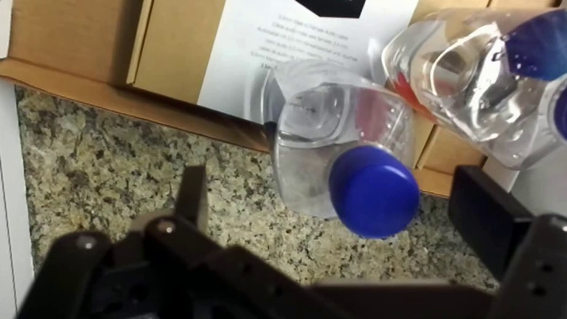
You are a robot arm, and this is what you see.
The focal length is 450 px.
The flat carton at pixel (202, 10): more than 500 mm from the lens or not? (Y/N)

N

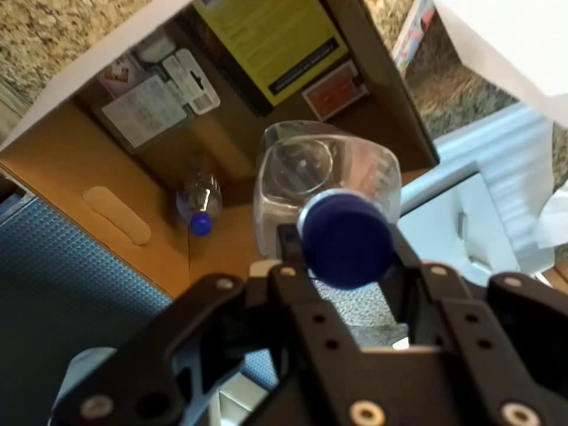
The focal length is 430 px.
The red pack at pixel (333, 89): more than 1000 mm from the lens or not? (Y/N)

N

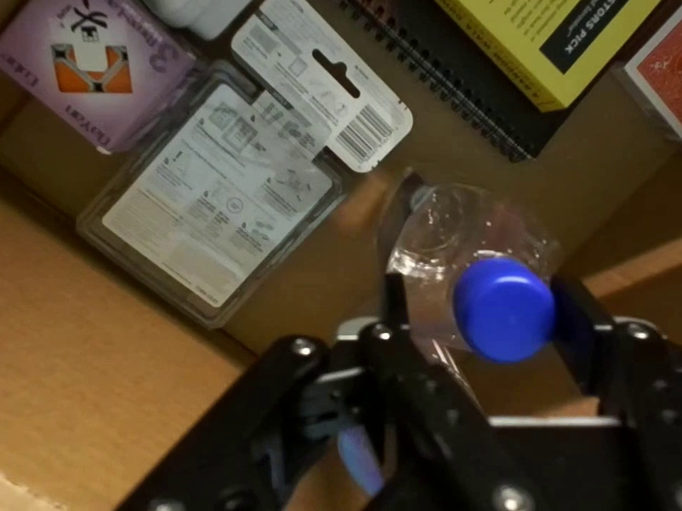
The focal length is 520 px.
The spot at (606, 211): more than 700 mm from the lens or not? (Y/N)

N

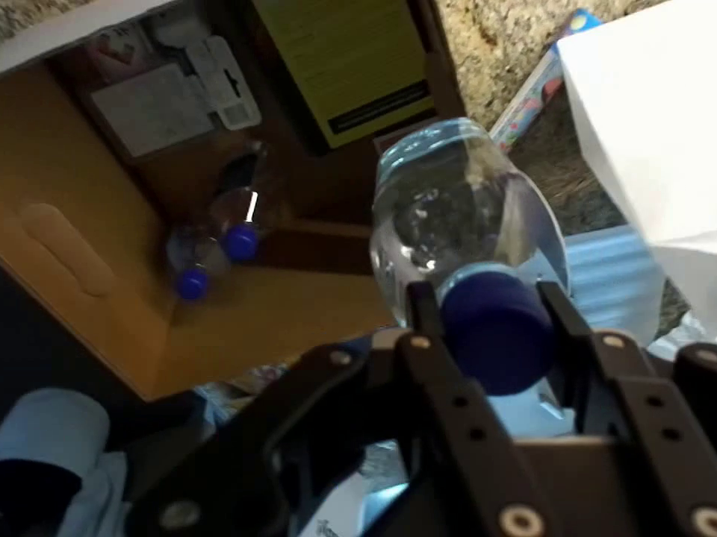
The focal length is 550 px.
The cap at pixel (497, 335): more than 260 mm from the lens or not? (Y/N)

N

